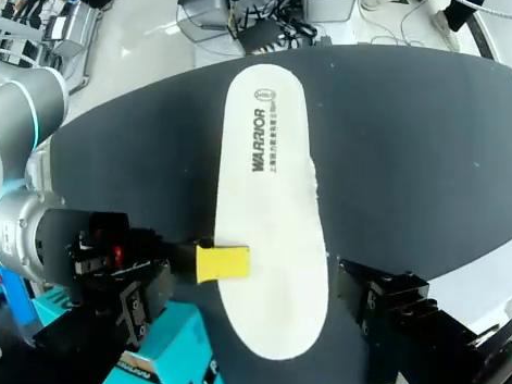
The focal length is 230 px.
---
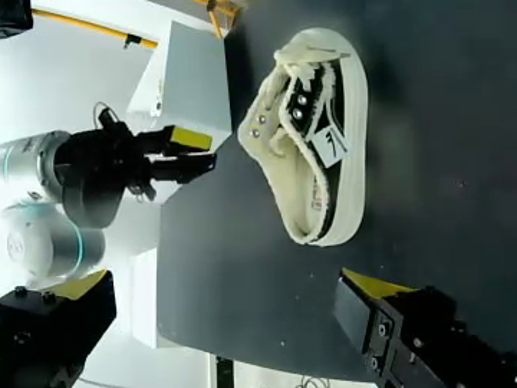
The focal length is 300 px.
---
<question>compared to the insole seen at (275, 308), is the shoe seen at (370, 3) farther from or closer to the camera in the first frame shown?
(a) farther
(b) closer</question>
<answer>a</answer>
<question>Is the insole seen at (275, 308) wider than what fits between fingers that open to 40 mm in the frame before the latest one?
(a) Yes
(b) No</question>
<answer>a</answer>
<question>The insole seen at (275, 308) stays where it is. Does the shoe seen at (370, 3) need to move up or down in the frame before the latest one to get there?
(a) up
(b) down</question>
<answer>b</answer>
